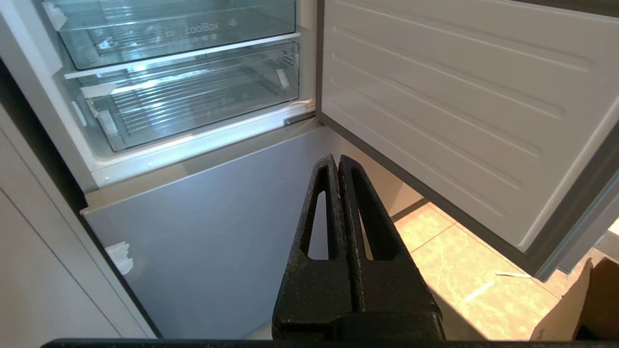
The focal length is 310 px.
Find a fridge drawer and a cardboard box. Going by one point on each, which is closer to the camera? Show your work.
Fridge drawer: pixel (114, 32), depth ≈ 52.4 cm
Cardboard box: pixel (583, 317), depth ≈ 86.8 cm
Compare the depths: 52.4 < 86.8
Closer to the camera: fridge drawer
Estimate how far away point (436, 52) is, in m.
0.450
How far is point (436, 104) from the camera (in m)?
0.480
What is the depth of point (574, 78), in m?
0.325
